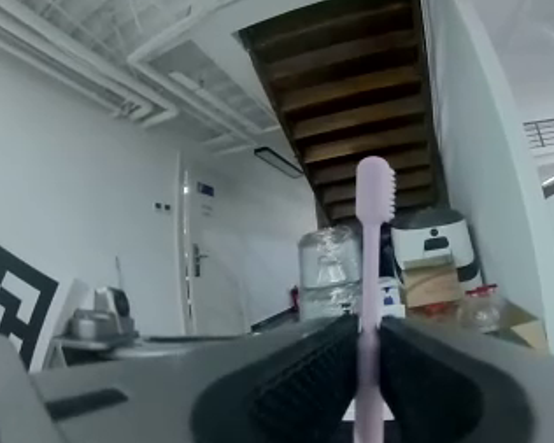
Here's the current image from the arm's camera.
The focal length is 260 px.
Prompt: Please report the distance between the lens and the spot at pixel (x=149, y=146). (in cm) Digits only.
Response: 258.1

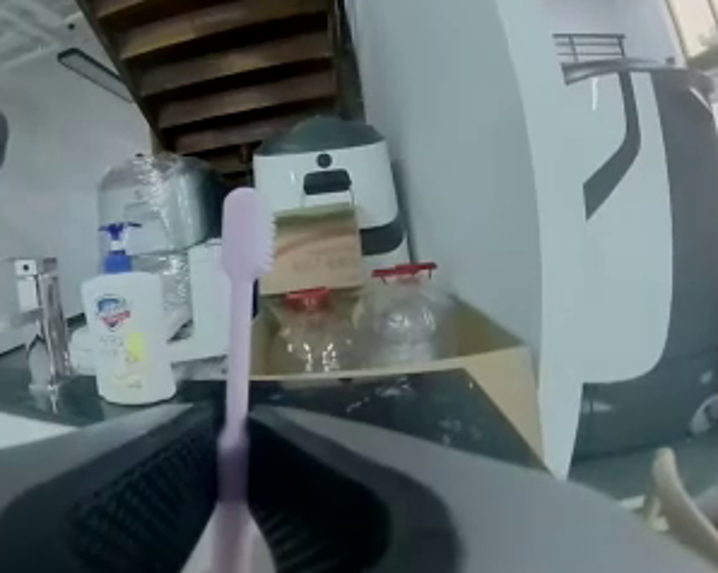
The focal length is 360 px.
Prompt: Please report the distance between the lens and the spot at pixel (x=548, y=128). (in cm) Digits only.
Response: 56.6

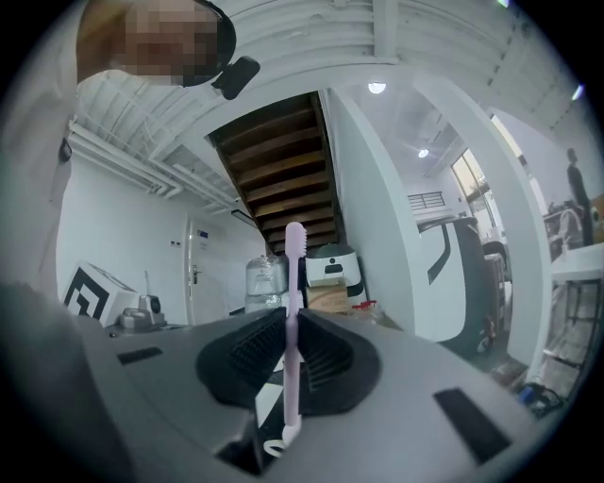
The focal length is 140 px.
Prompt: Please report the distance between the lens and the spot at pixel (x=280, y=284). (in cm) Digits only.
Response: 146.3

